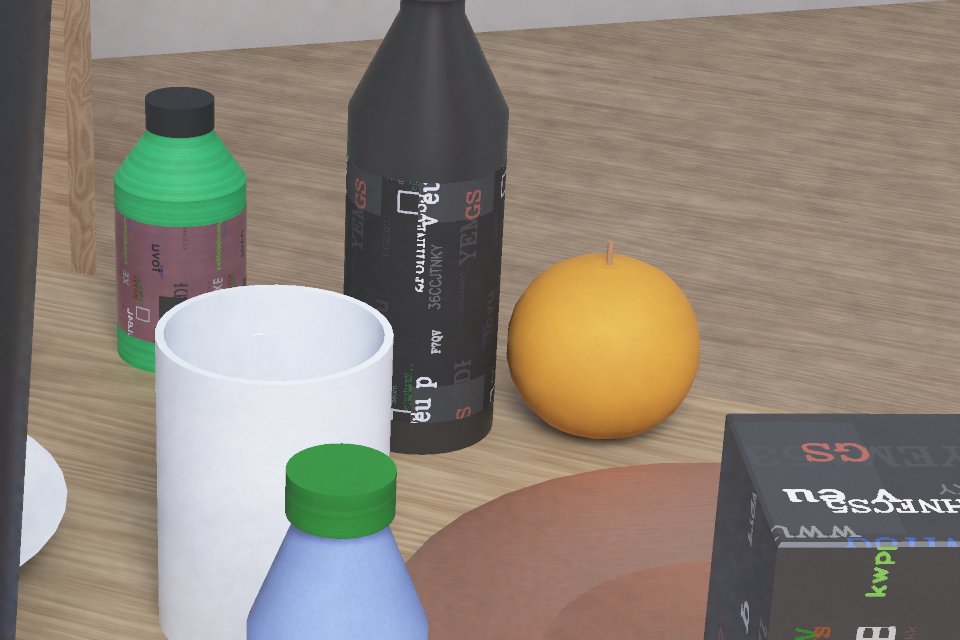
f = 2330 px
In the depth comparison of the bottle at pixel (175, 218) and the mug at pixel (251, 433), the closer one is the mug.
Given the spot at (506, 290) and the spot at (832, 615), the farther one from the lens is the spot at (506, 290).
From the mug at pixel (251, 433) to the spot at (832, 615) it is 34.3cm.
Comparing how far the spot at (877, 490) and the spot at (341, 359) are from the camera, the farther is the spot at (341, 359).
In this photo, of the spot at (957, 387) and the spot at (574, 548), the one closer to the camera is the spot at (574, 548).
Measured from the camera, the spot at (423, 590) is 84.9cm away.
